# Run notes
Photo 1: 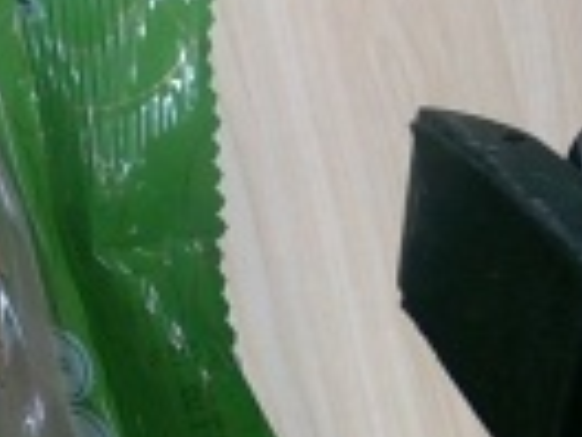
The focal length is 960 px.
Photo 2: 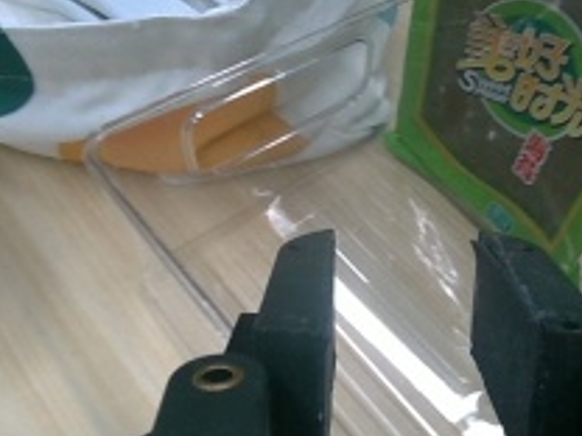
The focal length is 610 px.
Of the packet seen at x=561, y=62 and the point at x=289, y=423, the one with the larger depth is the packet seen at x=561, y=62.
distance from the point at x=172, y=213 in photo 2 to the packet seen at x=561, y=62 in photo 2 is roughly 16.6 centimeters
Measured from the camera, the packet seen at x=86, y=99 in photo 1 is 10.2 centimeters away.
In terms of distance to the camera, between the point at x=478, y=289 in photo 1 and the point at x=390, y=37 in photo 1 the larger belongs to the point at x=390, y=37 in photo 1.
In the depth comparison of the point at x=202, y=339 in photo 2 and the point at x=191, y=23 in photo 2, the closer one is the point at x=191, y=23 in photo 2.
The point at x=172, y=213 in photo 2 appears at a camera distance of 26.9 centimeters.
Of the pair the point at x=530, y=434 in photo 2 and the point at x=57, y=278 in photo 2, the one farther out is the point at x=57, y=278 in photo 2.
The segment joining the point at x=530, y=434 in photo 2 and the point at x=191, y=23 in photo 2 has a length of 15.9 centimeters.
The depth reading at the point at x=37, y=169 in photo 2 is 28.6 centimeters.
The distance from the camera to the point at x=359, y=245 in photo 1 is 30.5 centimeters.
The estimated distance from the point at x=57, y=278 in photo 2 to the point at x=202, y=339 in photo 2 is 6.6 centimeters.
